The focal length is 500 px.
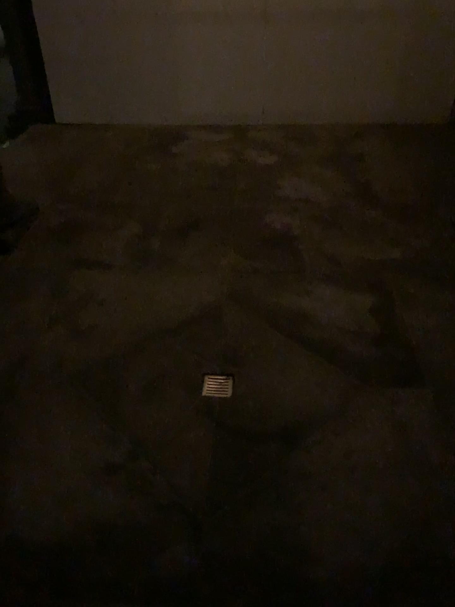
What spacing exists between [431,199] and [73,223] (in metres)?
2.83

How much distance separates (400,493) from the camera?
1.88 meters

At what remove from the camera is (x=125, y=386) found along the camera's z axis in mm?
2371

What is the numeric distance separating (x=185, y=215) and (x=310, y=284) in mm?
1284

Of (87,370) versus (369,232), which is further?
(369,232)

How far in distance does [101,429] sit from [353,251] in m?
2.05

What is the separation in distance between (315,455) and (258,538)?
429 millimetres

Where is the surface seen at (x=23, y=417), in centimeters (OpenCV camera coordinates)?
(-90, 53, 222)

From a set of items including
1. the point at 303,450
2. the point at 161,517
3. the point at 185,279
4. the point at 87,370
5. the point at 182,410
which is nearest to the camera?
the point at 161,517

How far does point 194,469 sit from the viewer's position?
1.98 meters

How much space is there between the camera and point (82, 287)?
121 inches

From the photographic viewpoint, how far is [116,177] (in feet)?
14.8

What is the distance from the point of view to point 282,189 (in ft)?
13.9

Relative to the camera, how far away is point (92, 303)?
2.93m

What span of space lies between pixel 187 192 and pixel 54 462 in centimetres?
273

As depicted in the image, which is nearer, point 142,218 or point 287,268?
point 287,268

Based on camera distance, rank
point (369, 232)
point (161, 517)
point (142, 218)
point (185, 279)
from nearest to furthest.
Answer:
point (161, 517) < point (185, 279) < point (369, 232) < point (142, 218)

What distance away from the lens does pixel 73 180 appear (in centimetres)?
448

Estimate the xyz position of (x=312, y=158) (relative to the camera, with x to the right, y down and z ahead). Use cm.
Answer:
(83, -133, 484)

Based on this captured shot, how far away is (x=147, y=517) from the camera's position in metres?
1.82

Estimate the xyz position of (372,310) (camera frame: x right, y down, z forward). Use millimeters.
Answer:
(821, 77, 2826)

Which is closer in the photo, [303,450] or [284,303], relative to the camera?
[303,450]

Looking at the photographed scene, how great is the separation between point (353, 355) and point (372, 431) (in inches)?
19.0
